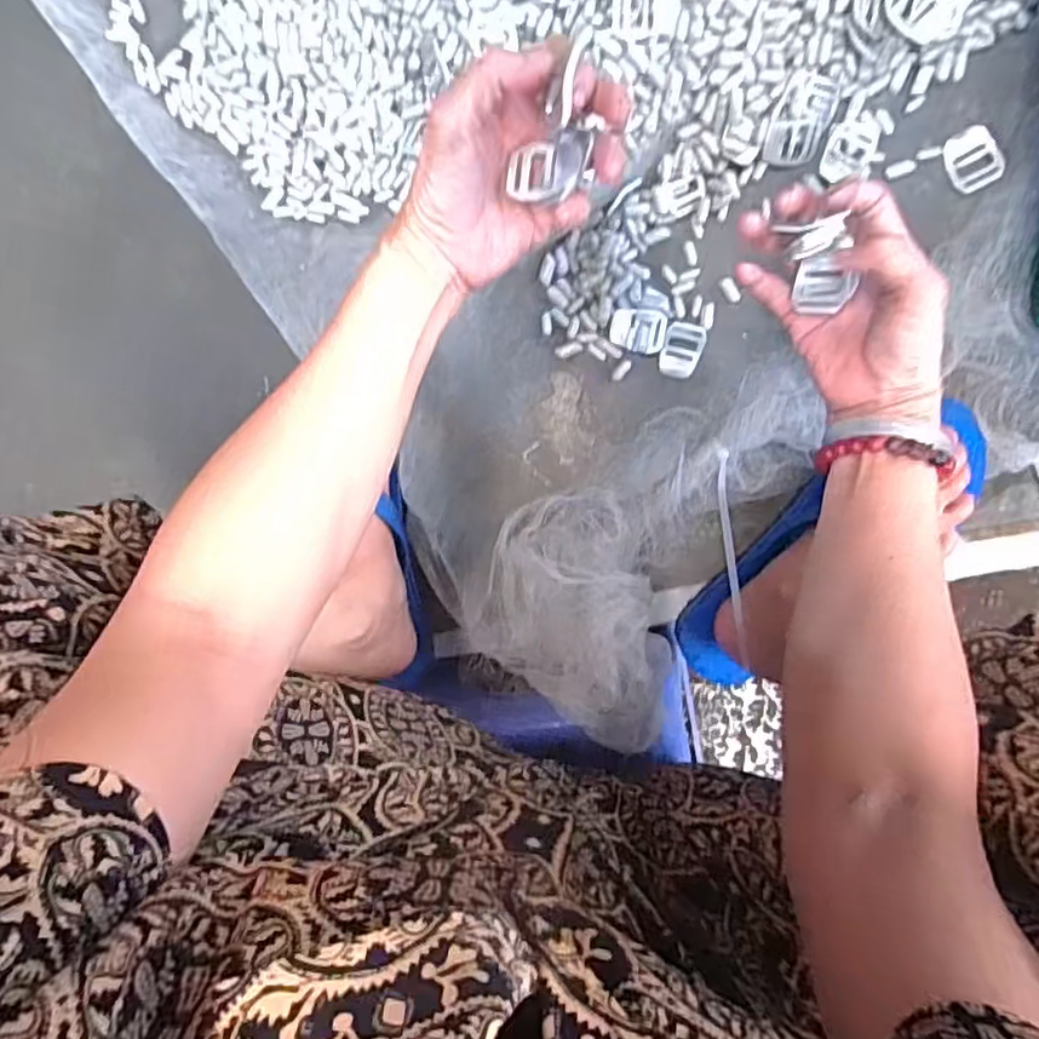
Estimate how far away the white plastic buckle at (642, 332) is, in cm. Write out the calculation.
Edges: (608, 331), (667, 331)
Real span: about 4.2 cm
Apparent span = 667 - 608 = 59 px
Focal length: about 730 px
Distance from the camera = focal length * real span / apparent span = 730 * 4.2 / 59 = 52.0 cm
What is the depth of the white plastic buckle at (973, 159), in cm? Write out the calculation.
Edges: (957, 134), (986, 187)
Real span: about 4.0 cm
Apparent span = sqrt((986 - 957)^2 + (187 - 134)^2) = 60 px
Distance from the camera = focal length * real span / apparent span = 730 * 4.0 / 60 = 48.7 cm
